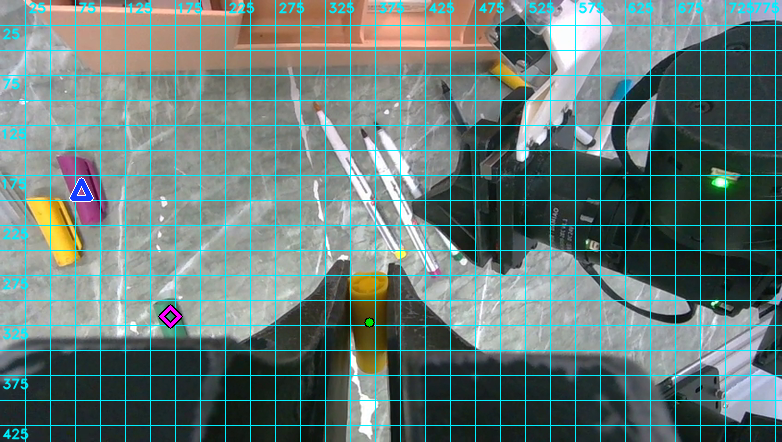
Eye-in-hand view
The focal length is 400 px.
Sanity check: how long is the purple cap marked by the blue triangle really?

Probably 41 mm.

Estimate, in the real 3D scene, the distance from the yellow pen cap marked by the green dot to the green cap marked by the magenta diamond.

Close to 195 mm.

